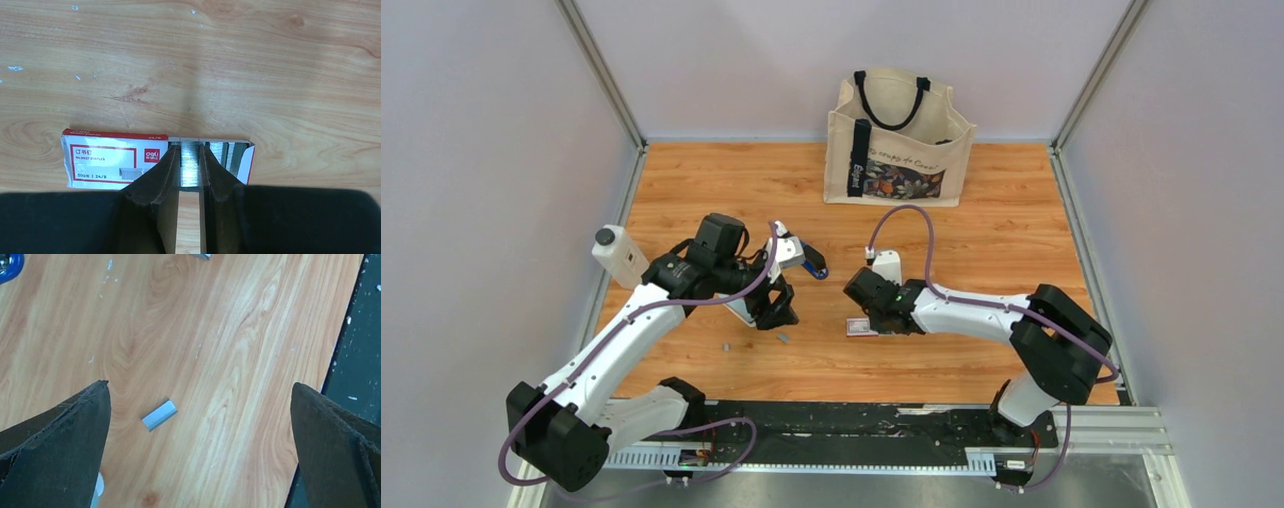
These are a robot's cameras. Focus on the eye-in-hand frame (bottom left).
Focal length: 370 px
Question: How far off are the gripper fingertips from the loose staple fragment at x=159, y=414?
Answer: Approximately 16.7 cm.

